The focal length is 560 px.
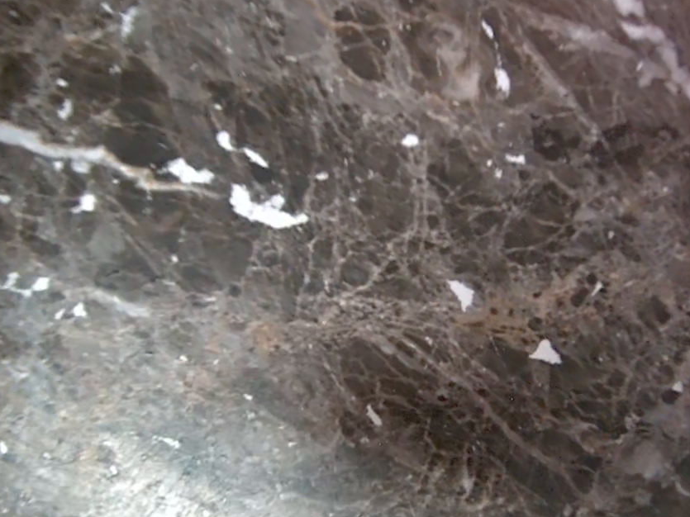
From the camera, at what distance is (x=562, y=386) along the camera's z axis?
147mm

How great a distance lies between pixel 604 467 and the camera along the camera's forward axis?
0.14m

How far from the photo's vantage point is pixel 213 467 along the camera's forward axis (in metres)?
0.15

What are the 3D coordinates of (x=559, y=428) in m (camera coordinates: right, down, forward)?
(0.061, 0.045, 0.146)

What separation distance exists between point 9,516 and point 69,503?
1.7cm

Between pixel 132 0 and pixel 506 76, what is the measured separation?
0.332 feet

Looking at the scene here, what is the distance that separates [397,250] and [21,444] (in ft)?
0.38

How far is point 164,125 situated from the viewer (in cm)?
16.5

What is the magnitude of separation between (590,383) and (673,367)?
24mm

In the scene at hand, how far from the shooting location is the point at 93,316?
0.16 m

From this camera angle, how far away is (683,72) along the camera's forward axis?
15.3cm

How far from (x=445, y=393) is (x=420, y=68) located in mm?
83

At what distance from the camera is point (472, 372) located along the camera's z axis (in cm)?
15.0

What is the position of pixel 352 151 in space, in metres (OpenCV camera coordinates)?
(0.003, -0.025, 0.159)

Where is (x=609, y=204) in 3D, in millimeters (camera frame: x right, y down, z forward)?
(74, -13, 151)

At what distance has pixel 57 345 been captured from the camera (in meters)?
0.16

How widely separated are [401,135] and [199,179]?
0.183 ft

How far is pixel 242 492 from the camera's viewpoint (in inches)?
6.00
